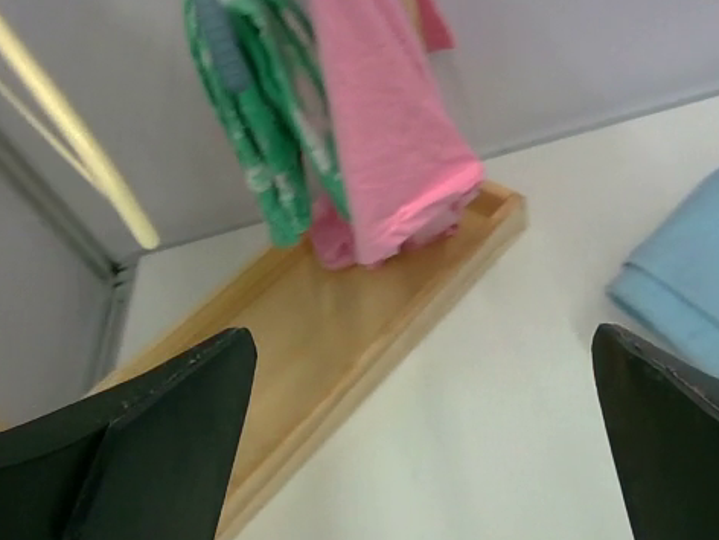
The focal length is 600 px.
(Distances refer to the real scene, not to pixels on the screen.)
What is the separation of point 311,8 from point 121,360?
0.59 m

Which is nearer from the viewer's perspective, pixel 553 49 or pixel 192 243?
pixel 553 49

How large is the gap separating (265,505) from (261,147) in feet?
1.15

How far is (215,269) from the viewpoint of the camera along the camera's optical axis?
0.85 m

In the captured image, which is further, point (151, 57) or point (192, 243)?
point (192, 243)

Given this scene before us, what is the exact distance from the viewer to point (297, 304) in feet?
2.47

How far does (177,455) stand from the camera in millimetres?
109

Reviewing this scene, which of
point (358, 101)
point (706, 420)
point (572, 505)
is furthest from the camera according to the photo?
point (572, 505)

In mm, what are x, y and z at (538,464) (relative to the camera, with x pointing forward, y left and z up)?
(537, -165, -179)

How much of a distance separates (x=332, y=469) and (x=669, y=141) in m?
0.60

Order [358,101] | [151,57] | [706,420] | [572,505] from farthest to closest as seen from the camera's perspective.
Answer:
1. [151,57]
2. [572,505]
3. [358,101]
4. [706,420]

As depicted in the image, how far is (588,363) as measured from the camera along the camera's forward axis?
586mm

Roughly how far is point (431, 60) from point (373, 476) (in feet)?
1.67

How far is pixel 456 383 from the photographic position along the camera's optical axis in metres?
0.62

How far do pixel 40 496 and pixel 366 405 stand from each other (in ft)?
1.89

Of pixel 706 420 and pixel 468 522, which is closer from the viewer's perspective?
pixel 706 420

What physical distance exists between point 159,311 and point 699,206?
66.6 cm

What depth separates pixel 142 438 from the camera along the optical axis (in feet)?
0.32

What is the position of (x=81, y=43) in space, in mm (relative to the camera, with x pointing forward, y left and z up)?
(714, 320, 262)

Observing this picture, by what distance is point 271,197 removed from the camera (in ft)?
1.63

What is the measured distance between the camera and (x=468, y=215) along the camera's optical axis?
0.76 metres

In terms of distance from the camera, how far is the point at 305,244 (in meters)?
0.80

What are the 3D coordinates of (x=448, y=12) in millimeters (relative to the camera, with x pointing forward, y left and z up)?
(716, -109, 315)
